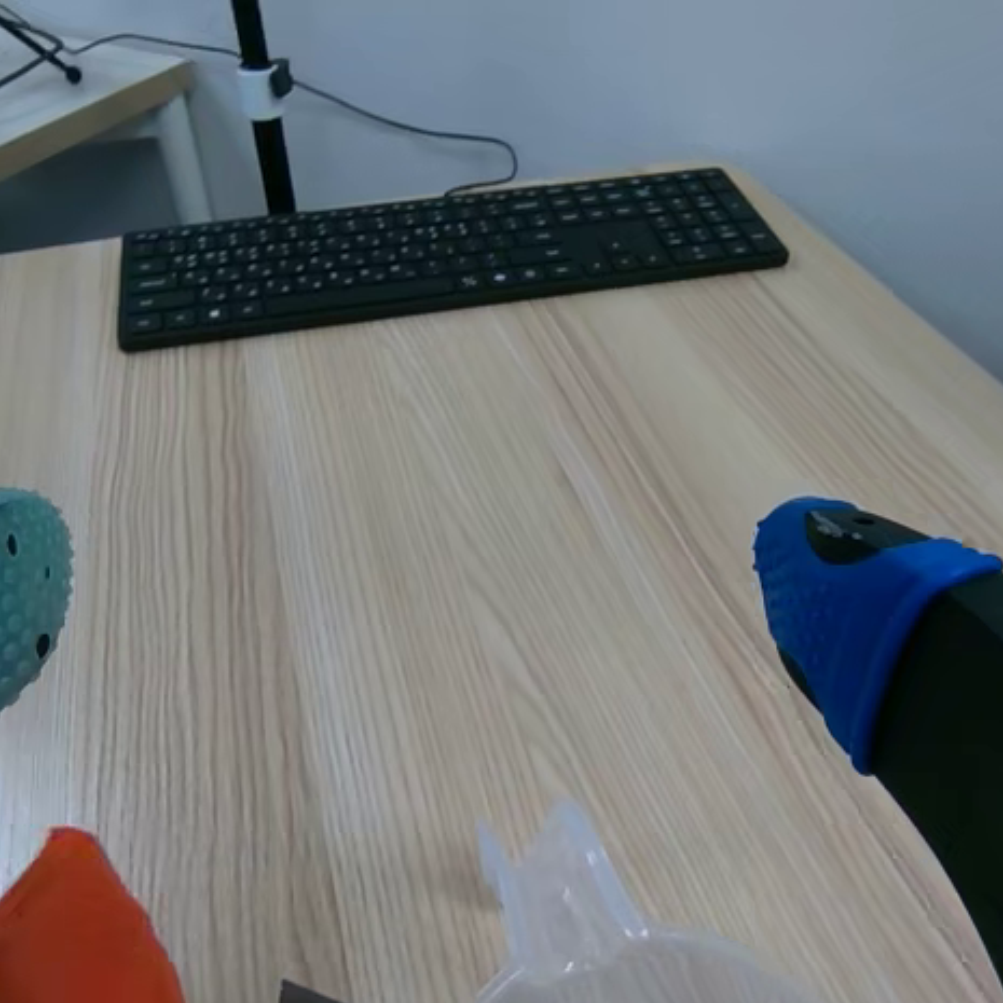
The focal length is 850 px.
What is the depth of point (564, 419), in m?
0.44
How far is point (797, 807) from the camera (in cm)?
29.1
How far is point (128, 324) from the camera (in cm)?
47.9
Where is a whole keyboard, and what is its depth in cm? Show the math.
Pixel: (438, 253)
Edges: (120, 293), (755, 210)
Size in pixels = √((755 − 120)² + (293 − 210)²) = 640 px
Physical size ≈ 41.3 cm
Depth = focal length × physical size / size in pixels = 850 × 41.3 / 640 = 54.9 cm
